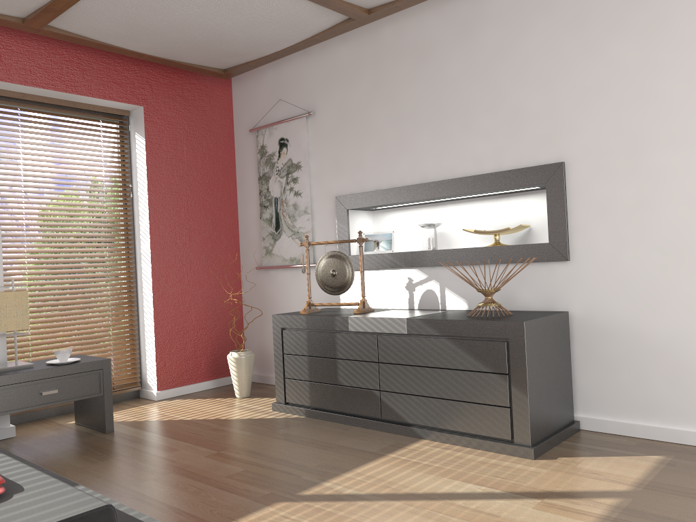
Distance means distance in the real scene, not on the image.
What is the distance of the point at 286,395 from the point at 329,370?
1.41ft

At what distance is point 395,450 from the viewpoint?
2872mm

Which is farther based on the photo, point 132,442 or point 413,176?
point 413,176

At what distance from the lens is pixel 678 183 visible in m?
2.75

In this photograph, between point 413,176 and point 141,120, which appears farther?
point 141,120

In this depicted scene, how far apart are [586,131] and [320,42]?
72.2 inches

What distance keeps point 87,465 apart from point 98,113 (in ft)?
8.22

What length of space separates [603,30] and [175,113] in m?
2.97

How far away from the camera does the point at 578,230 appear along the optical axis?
3067mm

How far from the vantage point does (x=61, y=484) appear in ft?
5.68

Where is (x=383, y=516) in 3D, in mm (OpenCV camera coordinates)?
(127, 906, 2139)

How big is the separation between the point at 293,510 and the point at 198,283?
104 inches

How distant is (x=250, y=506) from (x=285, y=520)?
21 cm

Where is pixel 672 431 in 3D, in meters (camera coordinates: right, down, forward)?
(1.50, 0.79, 2.78)

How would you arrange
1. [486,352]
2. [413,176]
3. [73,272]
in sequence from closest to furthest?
[486,352] → [413,176] → [73,272]

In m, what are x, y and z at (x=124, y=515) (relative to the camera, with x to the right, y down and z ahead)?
(-0.66, 0.76, 1.79)

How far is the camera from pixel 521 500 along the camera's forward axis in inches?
87.3

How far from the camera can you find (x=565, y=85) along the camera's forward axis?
3086 millimetres

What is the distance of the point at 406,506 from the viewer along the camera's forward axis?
7.28 feet

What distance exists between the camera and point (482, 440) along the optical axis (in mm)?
2810

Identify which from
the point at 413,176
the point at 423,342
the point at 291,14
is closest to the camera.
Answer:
the point at 423,342

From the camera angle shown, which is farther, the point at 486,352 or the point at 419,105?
the point at 419,105

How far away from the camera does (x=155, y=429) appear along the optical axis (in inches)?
137
